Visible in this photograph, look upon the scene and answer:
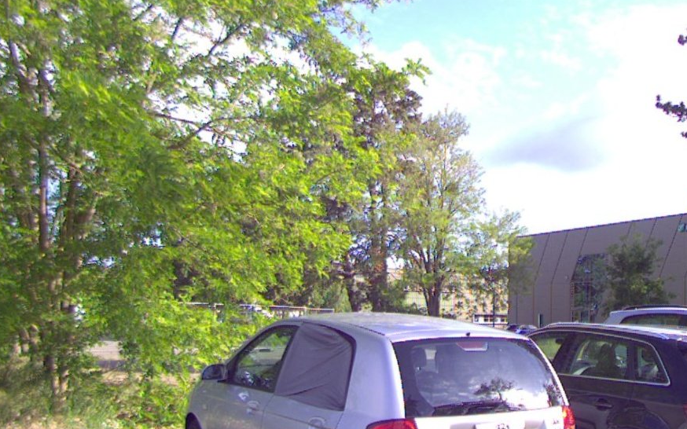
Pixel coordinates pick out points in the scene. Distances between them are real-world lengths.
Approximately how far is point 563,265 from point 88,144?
70656 mm

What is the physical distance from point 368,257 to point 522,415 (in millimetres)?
47045

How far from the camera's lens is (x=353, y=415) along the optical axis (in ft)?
13.4

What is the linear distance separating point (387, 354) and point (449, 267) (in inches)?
1631

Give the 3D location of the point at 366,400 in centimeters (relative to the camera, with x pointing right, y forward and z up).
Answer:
(13, 415, -97)

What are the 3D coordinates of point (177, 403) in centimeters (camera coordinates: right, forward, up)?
(-175, 827, -193)

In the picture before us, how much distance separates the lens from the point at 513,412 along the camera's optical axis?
427 cm

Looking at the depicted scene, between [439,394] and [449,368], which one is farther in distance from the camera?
[449,368]

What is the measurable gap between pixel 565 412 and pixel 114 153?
4.24 m

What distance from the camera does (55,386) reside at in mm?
9450

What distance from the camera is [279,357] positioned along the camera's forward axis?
5084mm

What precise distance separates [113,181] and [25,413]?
254cm

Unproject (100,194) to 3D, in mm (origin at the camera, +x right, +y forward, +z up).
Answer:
(-2071, 6994, 147)

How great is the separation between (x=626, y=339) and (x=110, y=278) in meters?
4.38

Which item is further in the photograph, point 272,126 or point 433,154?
point 433,154

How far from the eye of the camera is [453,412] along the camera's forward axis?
413 centimetres

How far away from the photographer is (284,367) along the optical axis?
198 inches

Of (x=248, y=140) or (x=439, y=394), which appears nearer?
(x=439, y=394)

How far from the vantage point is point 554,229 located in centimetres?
7485

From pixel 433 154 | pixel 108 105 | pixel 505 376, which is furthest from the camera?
pixel 433 154

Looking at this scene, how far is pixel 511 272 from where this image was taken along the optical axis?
46704 mm

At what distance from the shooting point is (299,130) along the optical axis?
9830mm

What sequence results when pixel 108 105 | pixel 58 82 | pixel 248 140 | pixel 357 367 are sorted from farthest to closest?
pixel 248 140 > pixel 108 105 > pixel 58 82 > pixel 357 367
